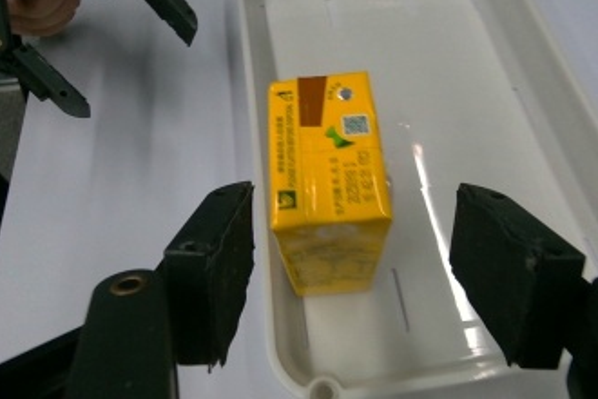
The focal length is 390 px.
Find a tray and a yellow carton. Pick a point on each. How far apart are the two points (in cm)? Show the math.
Tray: pixel (490, 122), depth ~ 26.5 cm
Yellow carton: pixel (332, 213), depth ~ 12.9 cm
Gap across the image ~ 12.4 cm
Depth gap = 26.5 - 12.9 = 13.6 cm
Total distance = sqrt(gap across the image**2 + depth gap**2) = sqrt(12.4**2 + 13.6**2) = 18.4 cm
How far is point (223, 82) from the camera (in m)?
0.29
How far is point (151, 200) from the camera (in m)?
0.25
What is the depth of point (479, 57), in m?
0.29
